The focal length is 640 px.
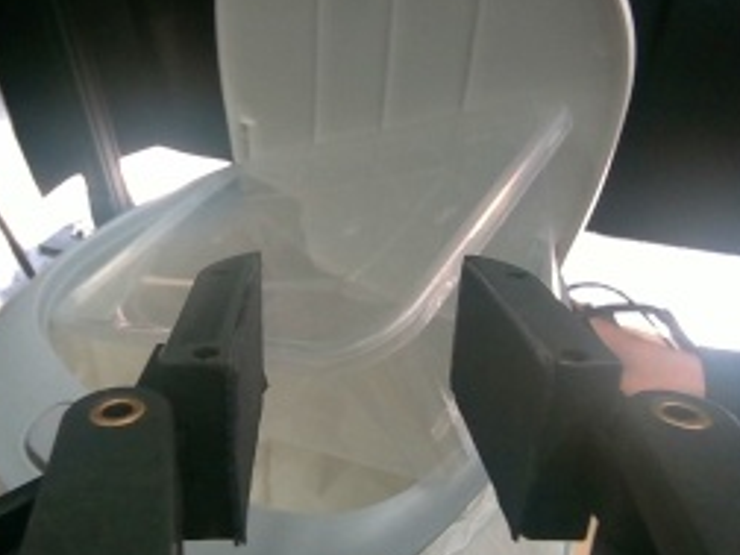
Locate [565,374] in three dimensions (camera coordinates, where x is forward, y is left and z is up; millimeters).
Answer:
(78, -23, -12)

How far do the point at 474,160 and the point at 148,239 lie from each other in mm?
143

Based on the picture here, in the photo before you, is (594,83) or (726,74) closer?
(594,83)

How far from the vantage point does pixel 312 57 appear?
251 millimetres

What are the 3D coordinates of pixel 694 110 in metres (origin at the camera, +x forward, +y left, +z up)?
(1.211, -0.577, 0.300)

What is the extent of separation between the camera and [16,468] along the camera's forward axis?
17.8cm

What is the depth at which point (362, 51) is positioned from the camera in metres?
0.237

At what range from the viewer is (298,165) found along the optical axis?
28.1 cm

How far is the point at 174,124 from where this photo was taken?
5.222 ft

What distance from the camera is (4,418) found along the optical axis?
19.0 centimetres

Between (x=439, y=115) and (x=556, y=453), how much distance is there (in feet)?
0.556

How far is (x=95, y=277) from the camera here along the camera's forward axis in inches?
10.07

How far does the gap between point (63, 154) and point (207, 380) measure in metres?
1.552

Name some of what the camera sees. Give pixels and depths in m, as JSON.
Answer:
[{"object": "white lid", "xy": [415, 98], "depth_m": 0.234}]

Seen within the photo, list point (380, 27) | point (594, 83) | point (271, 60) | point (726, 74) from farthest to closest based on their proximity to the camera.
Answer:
point (726, 74)
point (271, 60)
point (380, 27)
point (594, 83)

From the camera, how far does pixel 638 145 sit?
1280 millimetres

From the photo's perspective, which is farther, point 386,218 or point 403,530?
point 386,218

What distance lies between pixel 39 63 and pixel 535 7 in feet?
4.507
